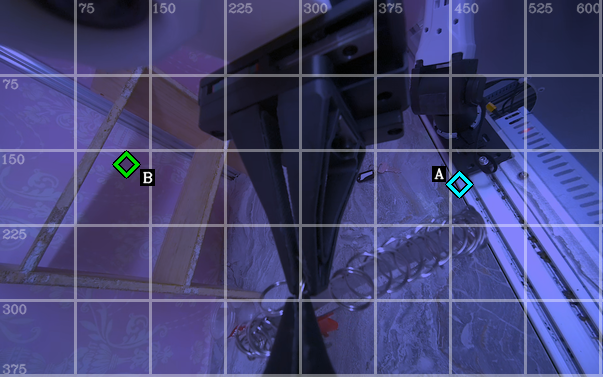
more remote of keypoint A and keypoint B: Keypoint B
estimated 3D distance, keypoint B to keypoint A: 86.0 cm
